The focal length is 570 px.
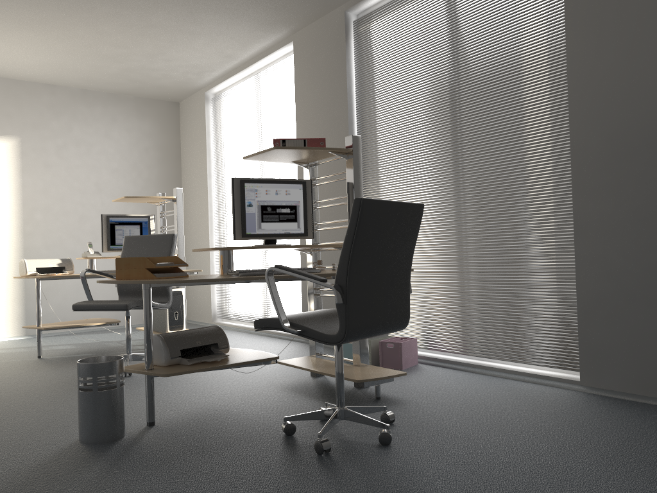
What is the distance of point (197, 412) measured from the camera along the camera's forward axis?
10.1ft

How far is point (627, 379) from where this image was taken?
3051 mm

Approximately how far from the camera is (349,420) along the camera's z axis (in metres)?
2.58

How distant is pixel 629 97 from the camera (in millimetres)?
3019

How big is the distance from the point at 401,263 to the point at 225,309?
15.3ft

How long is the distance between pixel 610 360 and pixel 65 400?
10.4ft

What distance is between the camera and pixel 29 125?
6.65m

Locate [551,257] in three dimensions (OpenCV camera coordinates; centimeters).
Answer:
(136, 7, 347)

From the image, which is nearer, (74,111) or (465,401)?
(465,401)

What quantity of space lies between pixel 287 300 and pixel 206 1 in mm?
2870

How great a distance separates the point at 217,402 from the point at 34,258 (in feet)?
14.6

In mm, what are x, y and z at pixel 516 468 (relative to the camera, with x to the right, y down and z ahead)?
(701, 830, 2125)

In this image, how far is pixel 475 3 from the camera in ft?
12.8

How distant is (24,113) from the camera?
662 centimetres

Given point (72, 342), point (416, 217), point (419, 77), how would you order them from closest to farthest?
1. point (416, 217)
2. point (419, 77)
3. point (72, 342)

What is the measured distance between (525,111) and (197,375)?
2849 millimetres

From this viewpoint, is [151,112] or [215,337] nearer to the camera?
[215,337]

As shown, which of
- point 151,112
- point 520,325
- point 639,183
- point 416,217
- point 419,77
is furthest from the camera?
point 151,112

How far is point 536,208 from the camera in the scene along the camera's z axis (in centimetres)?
355

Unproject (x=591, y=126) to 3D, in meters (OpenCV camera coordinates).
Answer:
(1.47, -0.67, 3.19)

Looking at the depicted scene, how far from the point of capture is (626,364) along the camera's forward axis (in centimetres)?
306

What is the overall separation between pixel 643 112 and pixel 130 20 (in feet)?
13.9

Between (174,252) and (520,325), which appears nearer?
(520,325)
